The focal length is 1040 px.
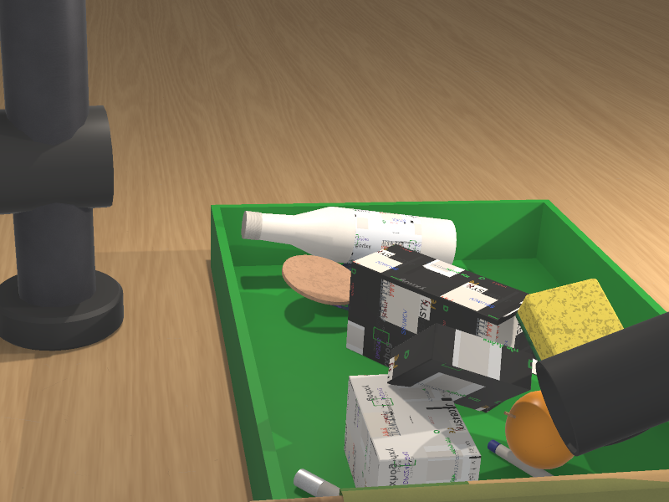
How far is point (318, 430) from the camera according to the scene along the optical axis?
886mm

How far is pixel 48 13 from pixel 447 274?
1.386 ft

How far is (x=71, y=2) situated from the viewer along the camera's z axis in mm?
894

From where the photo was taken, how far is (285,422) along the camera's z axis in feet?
2.93

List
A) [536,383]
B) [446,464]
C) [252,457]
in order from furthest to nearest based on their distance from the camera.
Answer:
[536,383]
[252,457]
[446,464]

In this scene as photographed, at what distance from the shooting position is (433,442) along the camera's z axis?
750mm

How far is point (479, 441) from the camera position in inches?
34.78

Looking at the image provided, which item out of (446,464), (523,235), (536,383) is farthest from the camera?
(523,235)

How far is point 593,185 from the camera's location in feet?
5.03

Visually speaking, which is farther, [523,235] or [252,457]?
[523,235]

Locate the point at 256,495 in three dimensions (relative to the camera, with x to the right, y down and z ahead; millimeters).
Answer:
(-58, 182, 774)

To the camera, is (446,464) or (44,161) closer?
(446,464)

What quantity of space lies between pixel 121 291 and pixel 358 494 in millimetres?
623

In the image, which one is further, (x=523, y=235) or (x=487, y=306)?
(x=523, y=235)

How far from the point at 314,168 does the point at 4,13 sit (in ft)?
2.29

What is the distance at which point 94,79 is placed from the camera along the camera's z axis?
6.420ft

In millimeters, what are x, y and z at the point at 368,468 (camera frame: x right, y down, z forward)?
(25, 159, 763)

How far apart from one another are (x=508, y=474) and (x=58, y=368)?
42.1 centimetres

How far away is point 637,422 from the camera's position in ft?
2.44

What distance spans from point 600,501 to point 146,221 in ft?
3.00

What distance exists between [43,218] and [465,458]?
1.521 ft

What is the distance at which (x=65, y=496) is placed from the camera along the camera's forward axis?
79.0cm

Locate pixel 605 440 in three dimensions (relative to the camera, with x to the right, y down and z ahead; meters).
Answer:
(0.195, 0.136, 0.749)
